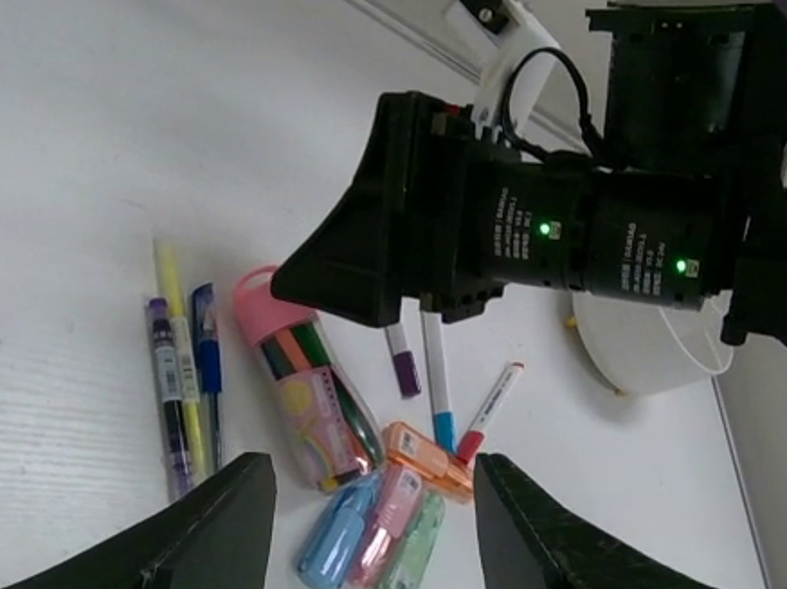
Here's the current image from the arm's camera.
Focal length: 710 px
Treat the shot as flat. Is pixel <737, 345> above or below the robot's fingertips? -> Above.
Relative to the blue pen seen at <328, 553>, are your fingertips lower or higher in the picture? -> Higher.
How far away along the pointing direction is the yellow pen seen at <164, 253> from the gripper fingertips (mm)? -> Approximately 224mm.
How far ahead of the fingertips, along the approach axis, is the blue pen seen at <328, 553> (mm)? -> Approximately 93mm.
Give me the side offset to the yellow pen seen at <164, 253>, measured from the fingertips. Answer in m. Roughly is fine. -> Left by 0.12m.
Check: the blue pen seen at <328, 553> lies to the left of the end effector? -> Yes.
